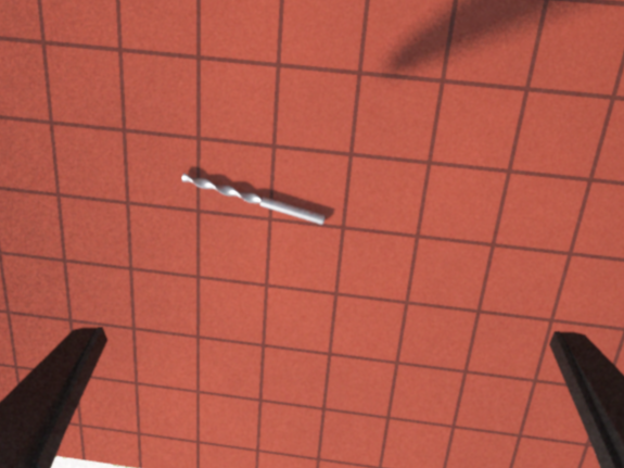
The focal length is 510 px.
<question>For my depth test, please say which of the point at (485, 344) and the point at (485, 28) is the farther object.</question>
<answer>the point at (485, 344)</answer>
<question>Given the point at (462, 74) and the point at (221, 299), return the one closer to the camera.</question>
<answer>the point at (462, 74)</answer>
<question>Please determine whether the point at (615, 223) is closer to the camera than the point at (78, 234). Answer yes or no.</question>
<answer>yes</answer>
<question>How far does the point at (447, 285) lie from the point of view of this shot in m?</question>
<answer>0.183 m</answer>
<question>The point at (221, 299) and the point at (485, 28): distance in m?</question>
<answer>0.130 m</answer>
<question>What is the direct line distance between the point at (485, 344) and the point at (615, 223) in m?</question>
<answer>0.062 m</answer>
